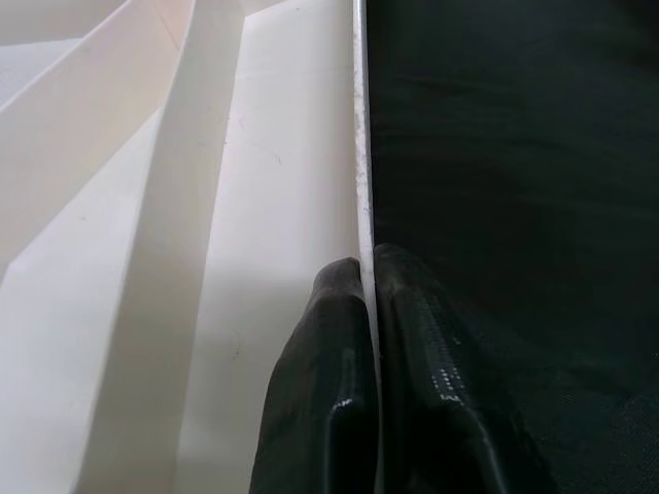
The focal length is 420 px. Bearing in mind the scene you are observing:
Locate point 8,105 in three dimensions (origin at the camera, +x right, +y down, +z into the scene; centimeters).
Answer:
(-12.3, -5.3, 15.7)

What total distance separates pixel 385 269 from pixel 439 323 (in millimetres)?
18

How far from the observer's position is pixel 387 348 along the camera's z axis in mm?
64

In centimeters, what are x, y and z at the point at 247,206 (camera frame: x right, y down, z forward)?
(-3.6, -1.6, 17.4)

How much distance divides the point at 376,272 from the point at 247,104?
135 mm

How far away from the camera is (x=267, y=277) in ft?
0.48

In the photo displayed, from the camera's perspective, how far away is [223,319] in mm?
149

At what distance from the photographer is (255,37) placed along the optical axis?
0.24 meters

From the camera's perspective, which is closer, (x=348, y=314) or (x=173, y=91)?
(x=348, y=314)

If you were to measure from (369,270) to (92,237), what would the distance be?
0.474ft

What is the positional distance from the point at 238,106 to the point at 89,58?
0.204 ft

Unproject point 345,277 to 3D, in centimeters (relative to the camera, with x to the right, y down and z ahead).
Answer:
(0.2, 0.6, 8.3)

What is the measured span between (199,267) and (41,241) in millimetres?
81

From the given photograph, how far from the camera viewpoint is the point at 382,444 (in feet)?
0.22

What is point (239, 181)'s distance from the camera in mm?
175

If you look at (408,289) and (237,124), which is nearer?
(408,289)

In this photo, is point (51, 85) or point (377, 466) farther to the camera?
point (51, 85)

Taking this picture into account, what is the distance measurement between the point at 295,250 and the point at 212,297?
0.04 metres

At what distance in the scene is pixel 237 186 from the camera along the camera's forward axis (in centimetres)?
17.5

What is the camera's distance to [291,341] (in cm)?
9.3

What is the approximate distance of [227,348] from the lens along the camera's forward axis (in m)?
0.14
